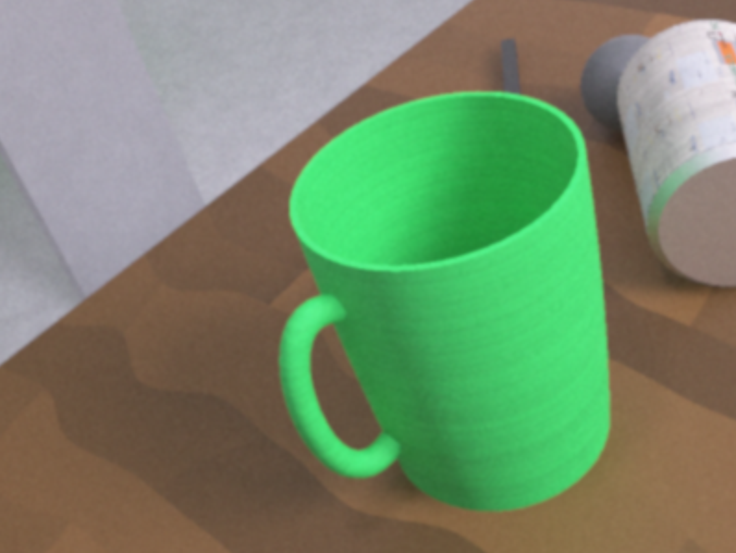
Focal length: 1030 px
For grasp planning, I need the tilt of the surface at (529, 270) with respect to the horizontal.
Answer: 89 deg
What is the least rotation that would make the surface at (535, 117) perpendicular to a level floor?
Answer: 1 deg
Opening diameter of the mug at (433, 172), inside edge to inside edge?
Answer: 9.5 centimeters
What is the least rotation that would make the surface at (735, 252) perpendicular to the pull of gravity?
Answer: 90 deg
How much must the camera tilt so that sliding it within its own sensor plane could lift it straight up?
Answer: 38 deg
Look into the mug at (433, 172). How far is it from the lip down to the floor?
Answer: 12.0 centimeters
